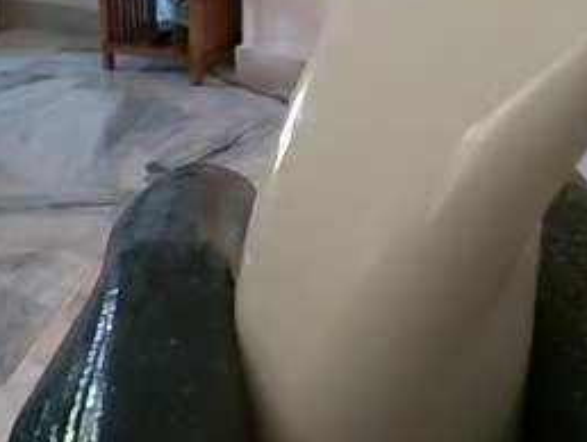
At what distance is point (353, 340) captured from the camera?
2.26 inches

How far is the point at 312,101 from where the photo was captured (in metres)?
0.064

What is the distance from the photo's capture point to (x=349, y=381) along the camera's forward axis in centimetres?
5.8

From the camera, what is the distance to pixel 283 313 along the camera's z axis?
62 mm

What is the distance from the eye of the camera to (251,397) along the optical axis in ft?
0.210

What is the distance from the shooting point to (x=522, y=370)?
6.2 centimetres
